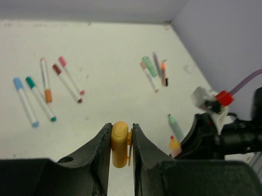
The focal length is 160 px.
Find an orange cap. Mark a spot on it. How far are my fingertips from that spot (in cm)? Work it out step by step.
Where the fingertips would meet: pixel (124, 125), depth ≈ 14.8 cm
Orange cap: pixel (119, 143), depth ≈ 12.8 cm
Ahead = object depth - fingertip depth = 12.8 - 14.8 = -2.0 cm
Right of the fingertips ≈ -0.3 cm
Down from the fingertips ≈ 1.2 cm
Distance = sqrt(ahead^2 + right^2 + down^2) = sqrt((-2.0)^2 + (-0.3)^2 + 1.2^2) = 2.4 cm
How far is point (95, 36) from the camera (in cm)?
53.5
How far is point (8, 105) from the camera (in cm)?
33.4
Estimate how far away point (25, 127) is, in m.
0.331
